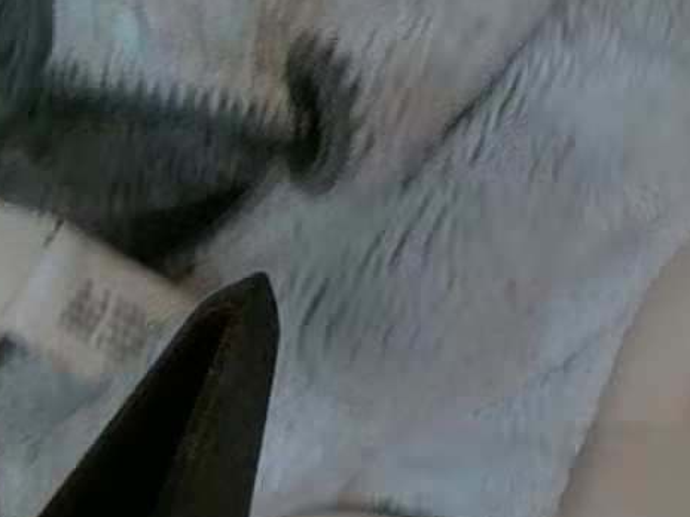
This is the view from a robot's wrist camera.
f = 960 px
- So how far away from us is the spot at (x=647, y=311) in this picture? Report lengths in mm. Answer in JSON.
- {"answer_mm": 180}
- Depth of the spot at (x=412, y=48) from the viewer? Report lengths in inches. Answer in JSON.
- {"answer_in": 6}
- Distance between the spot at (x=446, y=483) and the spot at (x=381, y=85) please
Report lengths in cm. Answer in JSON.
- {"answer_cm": 8}
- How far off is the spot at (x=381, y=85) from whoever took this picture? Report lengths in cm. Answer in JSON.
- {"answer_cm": 16}
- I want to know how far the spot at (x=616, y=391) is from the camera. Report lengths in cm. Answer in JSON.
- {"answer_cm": 19}
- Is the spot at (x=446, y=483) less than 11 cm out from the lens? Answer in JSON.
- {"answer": false}
